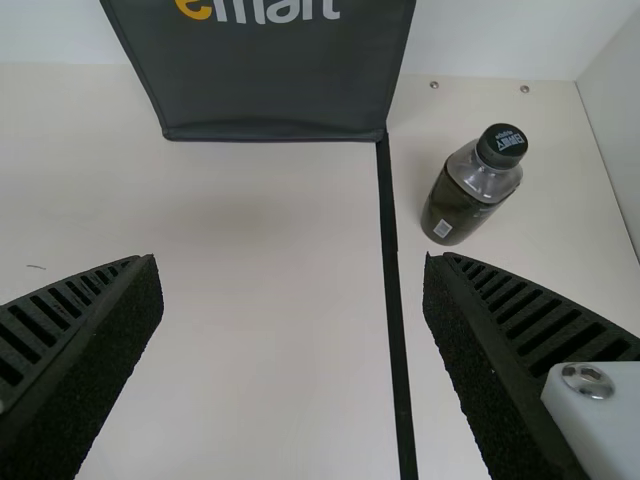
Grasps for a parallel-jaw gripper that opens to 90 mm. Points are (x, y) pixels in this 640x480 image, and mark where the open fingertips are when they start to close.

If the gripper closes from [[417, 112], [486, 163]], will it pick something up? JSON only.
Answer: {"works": false, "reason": "finger_hits_object"}

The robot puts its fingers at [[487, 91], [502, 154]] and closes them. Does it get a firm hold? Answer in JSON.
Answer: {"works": false, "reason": "finger_hits_object"}

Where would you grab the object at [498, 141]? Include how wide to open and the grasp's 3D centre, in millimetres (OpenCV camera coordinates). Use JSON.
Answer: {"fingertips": [[462, 127], [532, 186]], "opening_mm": 86, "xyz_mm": [165, -79, 369]}

